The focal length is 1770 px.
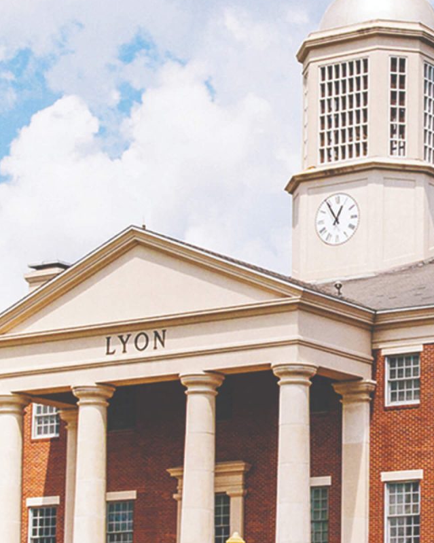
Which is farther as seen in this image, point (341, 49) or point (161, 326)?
point (341, 49)

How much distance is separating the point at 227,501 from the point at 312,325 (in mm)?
7669

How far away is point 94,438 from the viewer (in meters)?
53.8

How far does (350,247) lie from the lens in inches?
2517

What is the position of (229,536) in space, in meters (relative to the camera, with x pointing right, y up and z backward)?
(0.38, -8.27, -54.93)

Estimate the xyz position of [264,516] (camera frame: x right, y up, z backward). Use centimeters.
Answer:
(147, -754, -5429)

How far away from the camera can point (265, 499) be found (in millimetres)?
54338

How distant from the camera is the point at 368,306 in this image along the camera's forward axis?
53.8 metres

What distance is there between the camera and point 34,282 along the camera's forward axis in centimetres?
6743

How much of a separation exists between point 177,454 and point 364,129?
15181 millimetres

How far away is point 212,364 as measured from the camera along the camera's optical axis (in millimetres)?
51751

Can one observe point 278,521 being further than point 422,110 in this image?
No

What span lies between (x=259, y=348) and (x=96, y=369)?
19.8ft

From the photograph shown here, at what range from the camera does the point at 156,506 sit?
186 feet

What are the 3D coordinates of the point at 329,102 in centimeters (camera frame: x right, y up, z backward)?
(413, 622, -6541)

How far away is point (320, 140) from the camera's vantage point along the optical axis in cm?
6542

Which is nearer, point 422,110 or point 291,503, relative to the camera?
point 291,503

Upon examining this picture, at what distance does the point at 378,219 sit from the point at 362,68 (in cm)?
594

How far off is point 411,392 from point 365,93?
647 inches

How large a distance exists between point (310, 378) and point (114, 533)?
10.4 metres

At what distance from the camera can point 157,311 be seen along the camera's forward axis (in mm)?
53314
